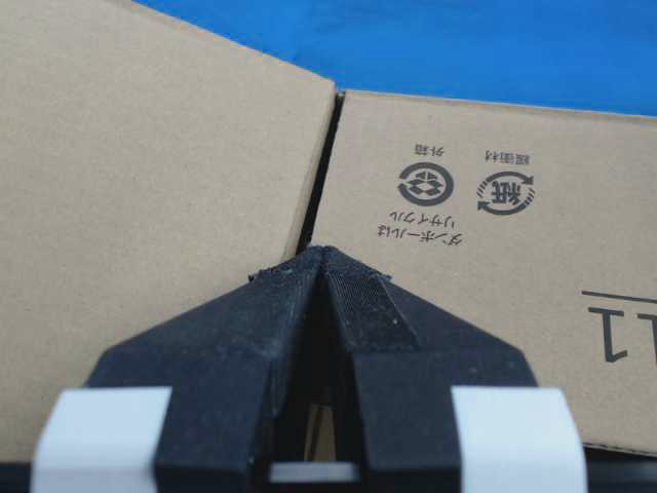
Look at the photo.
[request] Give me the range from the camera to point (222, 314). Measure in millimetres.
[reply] about 97 millimetres
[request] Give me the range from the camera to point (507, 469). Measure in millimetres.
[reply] about 65 millimetres
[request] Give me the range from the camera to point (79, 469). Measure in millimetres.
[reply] about 65 millimetres
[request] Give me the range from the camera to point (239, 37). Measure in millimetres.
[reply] about 388 millimetres
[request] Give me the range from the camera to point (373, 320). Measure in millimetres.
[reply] about 97 millimetres
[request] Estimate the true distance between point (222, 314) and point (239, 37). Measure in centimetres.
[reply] about 32.1 centimetres
